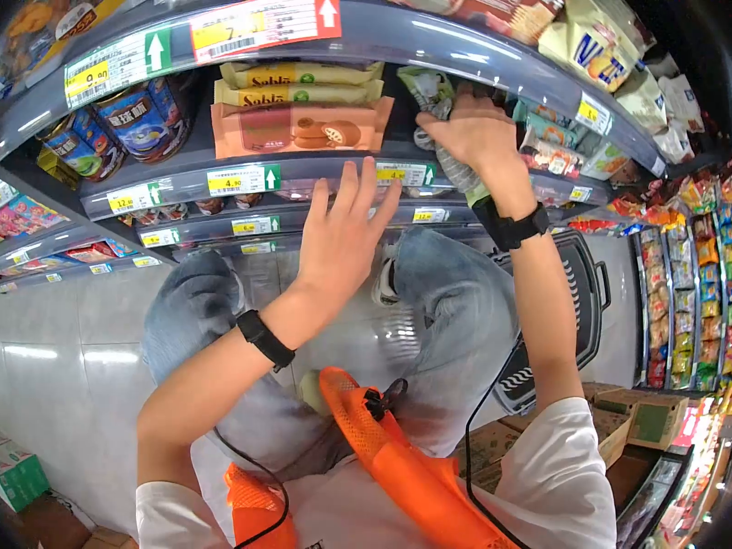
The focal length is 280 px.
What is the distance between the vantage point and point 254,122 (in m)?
0.254

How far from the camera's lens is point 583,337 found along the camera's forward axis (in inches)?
25.56

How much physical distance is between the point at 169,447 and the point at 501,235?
423 mm

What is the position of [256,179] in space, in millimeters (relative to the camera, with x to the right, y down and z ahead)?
(-138, -121, 324)

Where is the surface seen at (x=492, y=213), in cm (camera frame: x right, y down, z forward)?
(14.4, -6.9, 29.1)

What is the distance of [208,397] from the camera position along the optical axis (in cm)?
21.8

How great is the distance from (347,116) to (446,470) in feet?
1.324

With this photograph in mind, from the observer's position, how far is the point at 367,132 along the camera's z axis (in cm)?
30.7

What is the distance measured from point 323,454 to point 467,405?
248 mm

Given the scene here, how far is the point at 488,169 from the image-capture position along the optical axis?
246mm

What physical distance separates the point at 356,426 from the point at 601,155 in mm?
729

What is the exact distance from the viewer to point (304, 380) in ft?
2.385

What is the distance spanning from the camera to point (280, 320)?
25.1 centimetres

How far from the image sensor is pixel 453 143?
272mm

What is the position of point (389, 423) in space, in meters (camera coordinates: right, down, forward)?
(0.040, 0.249, 0.424)

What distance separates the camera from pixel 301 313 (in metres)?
0.258
